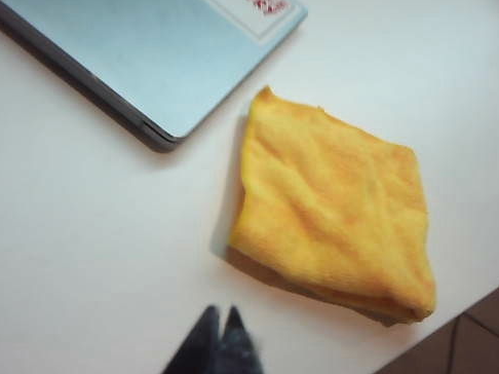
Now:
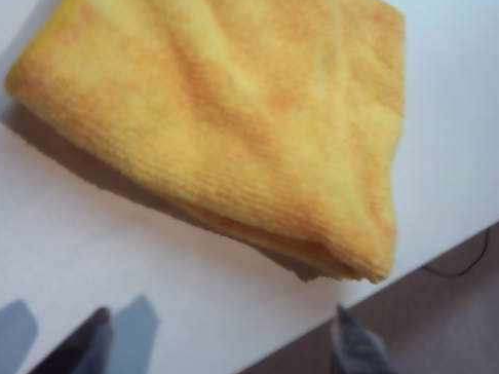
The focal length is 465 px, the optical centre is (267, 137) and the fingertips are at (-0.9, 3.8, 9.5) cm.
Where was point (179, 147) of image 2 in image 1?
[306, 256]
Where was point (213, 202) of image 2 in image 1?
[328, 282]
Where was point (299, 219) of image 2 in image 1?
[374, 284]
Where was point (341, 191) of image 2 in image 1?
[395, 265]
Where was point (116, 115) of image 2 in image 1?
[277, 245]
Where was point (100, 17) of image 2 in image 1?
[258, 199]
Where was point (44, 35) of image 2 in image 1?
[242, 214]
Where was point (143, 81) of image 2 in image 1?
[282, 226]
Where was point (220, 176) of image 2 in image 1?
[329, 267]
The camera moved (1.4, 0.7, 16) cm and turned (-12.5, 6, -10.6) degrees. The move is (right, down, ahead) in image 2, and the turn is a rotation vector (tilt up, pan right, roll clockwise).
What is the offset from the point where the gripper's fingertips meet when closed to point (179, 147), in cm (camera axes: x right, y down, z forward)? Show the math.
Same point in image 1: (306, 256)
Lens distortion: small
With the camera's turn undone = (306, 256) rotated by (12.5, -6, 10.6) degrees = (244, 153)
Disparity in x = 244 − 179 = 65 px
Pixels from centre = 244 − 267 = -23 px
Depth = (focal length × move right − pixels from centre × move ahead) / disparity = (465 × 1.4 − (-23) × 16) / 65 = (651 − (-368)) / 65 = 1019 / 65 = 15.7 cm
Right of the camera = (x − centre x) × depth / focal length = (179 − 267) × 15.7 / 465 = -3.0 cm
Down from the camera = (y − centre y) × depth / focal length = (147 − 137) × 15.7 / 465 = 0.3 cm
From the fingertips = (right, down, depth) − fingertips = (-3.0, 0.3, 15.7) − (-0.9, 3.8, 9.5) = (-2.1, -3.5, 6.2) cm
Is that point where the fingertips would close? no
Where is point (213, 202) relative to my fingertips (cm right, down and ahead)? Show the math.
Same point in image 1: (328, 282)
Lens distortion: small
With the camera's turn undone = (328, 282) rotated by (12.5, -6, 10.6) degrees = (260, 180)
Disparity in x = 260 − 213 = 47 px
Pixels from centre = 260 − 267 = -7 px
Depth = (focal length × move right − pixels from centre × move ahead) / disparity = (465 × 1.4 − (-7) × 16) / 47 = (651 − (-112)) / 47 = 763 / 47 = 16.2 cm
Right of the camera = (x − centre x) × depth / focal length = (213 − 267) × 16.2 / 465 = -1.9 cm
Down from the camera = (y − centre y) × depth / focal length = (202 − 137) × 16.2 / 465 = 2.3 cm
From the fingertips = (right, down, depth) − fingertips = (-1.9, 2.3, 16.2) − (-0.9, 3.8, 9.5) = (-1.0, -1.5, 6.7) cm
Is that point where the fingertips would close? no
